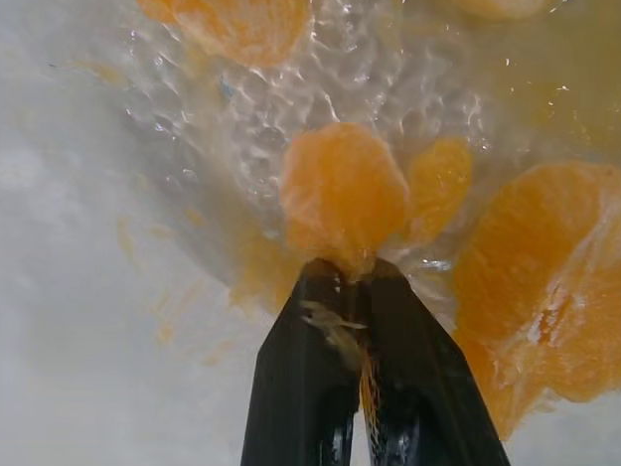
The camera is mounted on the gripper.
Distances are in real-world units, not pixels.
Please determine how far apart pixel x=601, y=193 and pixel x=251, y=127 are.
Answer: Somewhere around 74 millimeters.
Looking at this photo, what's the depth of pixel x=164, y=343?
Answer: Maybe 130 millimeters.
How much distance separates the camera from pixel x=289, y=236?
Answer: About 98 millimeters from the camera.
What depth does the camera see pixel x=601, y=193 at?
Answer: It's 75 millimeters away.
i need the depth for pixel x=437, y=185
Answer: It's 86 millimeters away.
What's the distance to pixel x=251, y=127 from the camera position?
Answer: 93 millimeters or so.
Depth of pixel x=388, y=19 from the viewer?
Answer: 80 millimeters from the camera.
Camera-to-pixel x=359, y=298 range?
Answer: About 78 millimeters from the camera.
